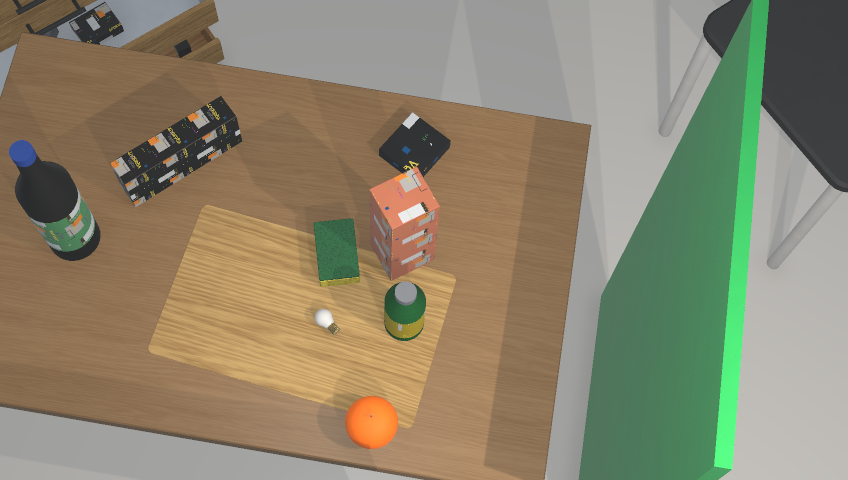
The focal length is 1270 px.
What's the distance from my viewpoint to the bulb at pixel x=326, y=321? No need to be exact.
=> 1.8 m
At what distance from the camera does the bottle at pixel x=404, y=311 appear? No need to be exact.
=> 1.7 m
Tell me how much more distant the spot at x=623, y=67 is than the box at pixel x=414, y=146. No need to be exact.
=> 1.0 m
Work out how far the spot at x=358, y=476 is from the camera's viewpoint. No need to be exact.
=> 2.6 m
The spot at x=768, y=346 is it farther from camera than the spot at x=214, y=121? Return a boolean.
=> true
